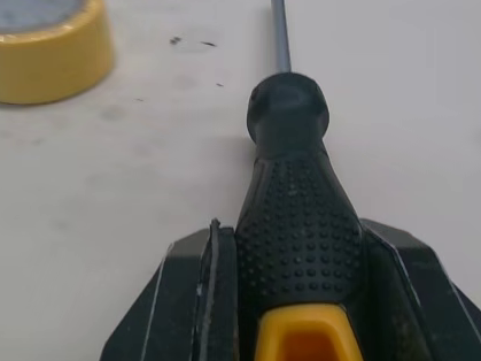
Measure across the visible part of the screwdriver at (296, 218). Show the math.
Real size ≈ 2.3 cm
Opposite edges: (238, 223), (356, 214)
Size in pixels = sqrt((356 - 238)^2 + (223 - 214)^2) = 118 px
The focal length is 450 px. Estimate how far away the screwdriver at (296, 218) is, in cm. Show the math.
Distance = focal length * real size / size in pixels = 450 * 2.3 / 118 = 8.8 cm
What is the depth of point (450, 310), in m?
0.06
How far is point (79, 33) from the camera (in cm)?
14.2
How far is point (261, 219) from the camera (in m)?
0.09
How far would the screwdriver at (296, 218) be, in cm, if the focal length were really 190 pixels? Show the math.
Distance = focal length * real size / size in pixels = 190 * 2.3 / 118 = 3.7 cm
